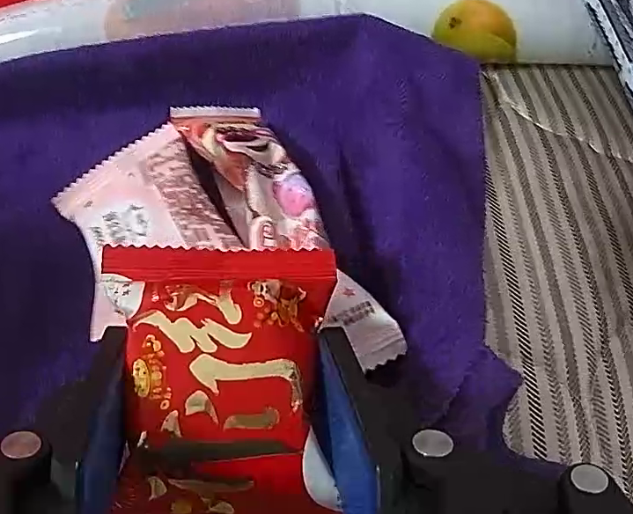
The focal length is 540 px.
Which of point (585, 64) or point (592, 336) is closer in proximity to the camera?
point (592, 336)

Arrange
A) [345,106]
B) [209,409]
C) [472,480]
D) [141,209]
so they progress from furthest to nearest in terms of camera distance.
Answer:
[345,106] > [141,209] > [209,409] > [472,480]

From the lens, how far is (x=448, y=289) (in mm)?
137

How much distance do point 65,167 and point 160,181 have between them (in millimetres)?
61

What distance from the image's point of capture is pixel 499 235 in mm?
191

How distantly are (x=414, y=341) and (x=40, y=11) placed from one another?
210 mm

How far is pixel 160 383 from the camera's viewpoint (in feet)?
0.324

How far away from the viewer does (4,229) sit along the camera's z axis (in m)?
0.191

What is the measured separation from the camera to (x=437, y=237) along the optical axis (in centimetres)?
14.7

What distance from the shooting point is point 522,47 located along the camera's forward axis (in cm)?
21.8

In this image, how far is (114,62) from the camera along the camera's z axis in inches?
8.04

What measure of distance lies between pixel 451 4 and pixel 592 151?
0.285 ft

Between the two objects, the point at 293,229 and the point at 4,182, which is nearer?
the point at 293,229

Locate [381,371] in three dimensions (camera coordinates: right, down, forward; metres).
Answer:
(0.018, 0.031, 0.143)

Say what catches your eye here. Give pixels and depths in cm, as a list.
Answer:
- purple cloth (20, 121): 21.5 cm
- red packet (223, 368): 10.2 cm

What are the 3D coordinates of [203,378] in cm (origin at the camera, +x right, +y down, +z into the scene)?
(-2.1, 2.3, 10.0)

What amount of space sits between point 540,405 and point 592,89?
0.514ft

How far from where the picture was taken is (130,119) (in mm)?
214
